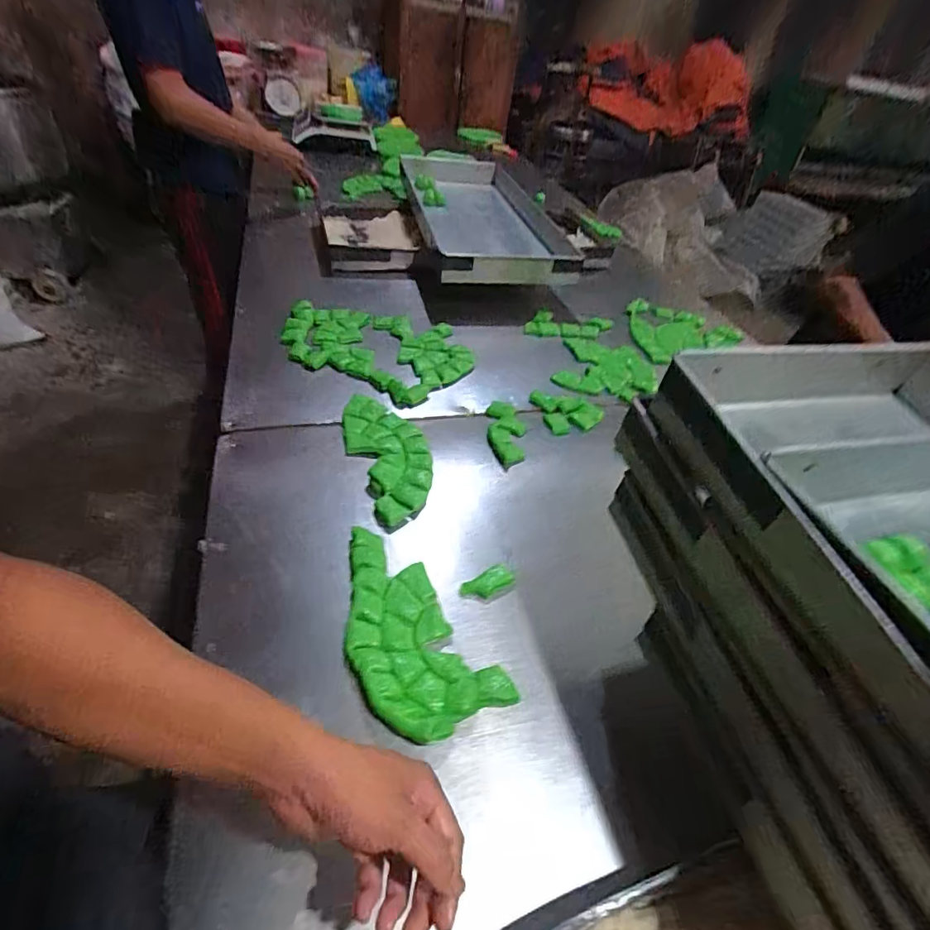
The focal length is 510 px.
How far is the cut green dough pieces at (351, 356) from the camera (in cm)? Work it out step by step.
Edge pixels: (280, 338), (473, 370)
Physical size ≈ 39.4 cm
Apparent size = √((473 - 280)² + (370 - 338)²) = 196 px
Distance = focal length · physical size / apparent size = 510 · 39.4 / 196 = 102.5 cm
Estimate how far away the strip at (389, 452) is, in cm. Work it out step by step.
Edge pixels: (354, 395), (411, 520)
Physical size ≈ 21.4 cm
Apparent size = √((411 - 354)² + (520 - 395)²) = 137 px
Distance = focal length · physical size / apparent size = 510 · 21.4 / 137 = 79.7 cm
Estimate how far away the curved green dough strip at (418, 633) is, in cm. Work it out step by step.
Edge pixels: (357, 526), (498, 706)
Physical size ≈ 26.1 cm
Apparent size = √((498 - 357)² + (706 - 526)²) = 229 px
Distance = focal length · physical size / apparent size = 510 · 26.1 / 229 = 58.1 cm
